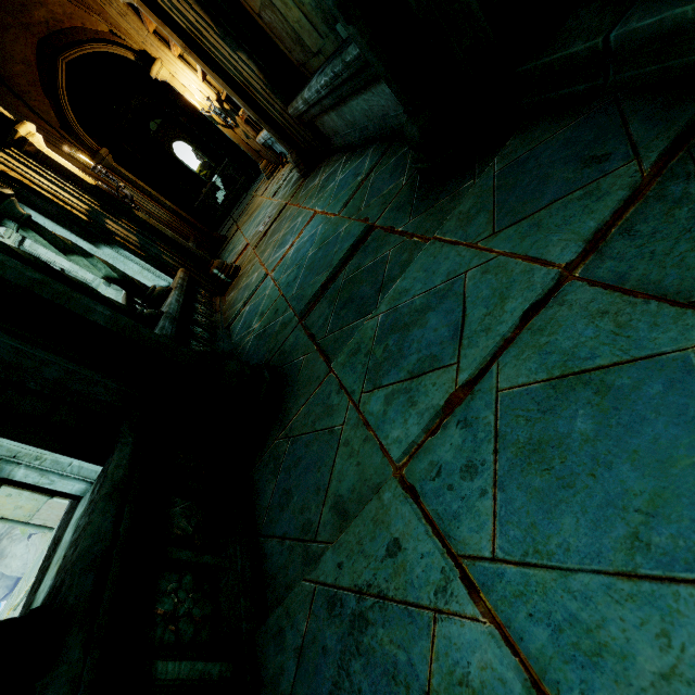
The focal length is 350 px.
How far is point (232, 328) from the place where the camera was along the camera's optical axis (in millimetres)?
4473

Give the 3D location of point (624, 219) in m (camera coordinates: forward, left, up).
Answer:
(1.27, -1.01, 0.46)

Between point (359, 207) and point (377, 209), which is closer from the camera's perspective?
point (377, 209)

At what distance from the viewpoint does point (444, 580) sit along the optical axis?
3.41 feet

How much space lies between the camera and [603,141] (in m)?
1.45

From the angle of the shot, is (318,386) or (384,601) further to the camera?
(318,386)

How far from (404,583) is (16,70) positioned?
1091 cm

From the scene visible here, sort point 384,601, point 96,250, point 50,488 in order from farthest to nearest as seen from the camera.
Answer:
point 96,250 → point 50,488 → point 384,601

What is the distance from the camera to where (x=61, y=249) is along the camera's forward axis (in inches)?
153

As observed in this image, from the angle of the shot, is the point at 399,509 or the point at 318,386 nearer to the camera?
the point at 399,509

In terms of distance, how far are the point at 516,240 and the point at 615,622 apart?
1328 mm

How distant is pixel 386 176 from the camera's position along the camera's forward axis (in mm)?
3189

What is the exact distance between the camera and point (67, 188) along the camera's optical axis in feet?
15.6

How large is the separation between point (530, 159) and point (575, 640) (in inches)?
75.2

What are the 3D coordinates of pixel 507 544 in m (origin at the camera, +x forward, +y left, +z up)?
(1.00, -0.46, -0.57)

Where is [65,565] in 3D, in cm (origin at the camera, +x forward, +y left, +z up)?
(134, 108, -84)

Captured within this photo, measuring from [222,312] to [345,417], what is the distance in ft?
13.0

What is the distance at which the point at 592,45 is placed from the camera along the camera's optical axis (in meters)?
1.57

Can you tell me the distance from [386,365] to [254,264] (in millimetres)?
4293

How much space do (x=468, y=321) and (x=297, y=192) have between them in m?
5.21

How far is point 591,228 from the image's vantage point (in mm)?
1281

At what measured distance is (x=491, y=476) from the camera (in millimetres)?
1134

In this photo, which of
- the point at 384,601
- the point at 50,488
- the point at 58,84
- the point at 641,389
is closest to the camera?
the point at 641,389
